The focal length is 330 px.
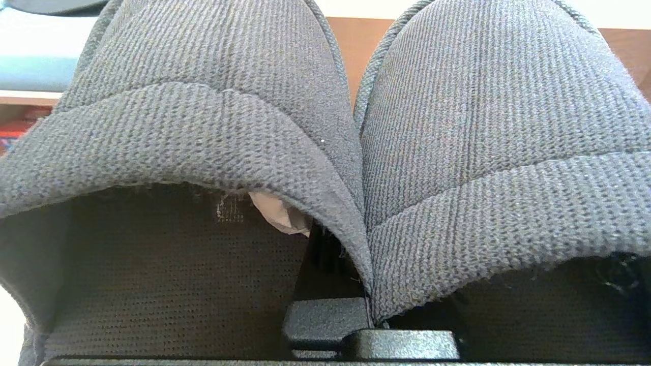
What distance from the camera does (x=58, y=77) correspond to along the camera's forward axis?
25.96 inches

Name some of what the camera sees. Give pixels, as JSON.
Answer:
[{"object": "slippers", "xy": [203, 102]}, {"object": "small white tag", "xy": [277, 213]}]
